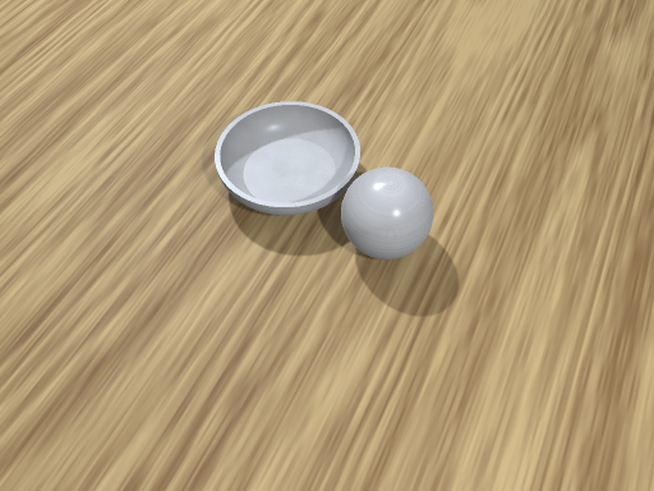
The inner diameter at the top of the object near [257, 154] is 9.1cm.
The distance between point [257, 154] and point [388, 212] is 13.2cm.
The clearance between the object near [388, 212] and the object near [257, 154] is 0.7cm.
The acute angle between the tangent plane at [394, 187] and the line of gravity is 83°.
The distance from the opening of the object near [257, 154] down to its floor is 2.1cm.
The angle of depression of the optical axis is 55°.
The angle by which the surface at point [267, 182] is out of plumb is 90°.
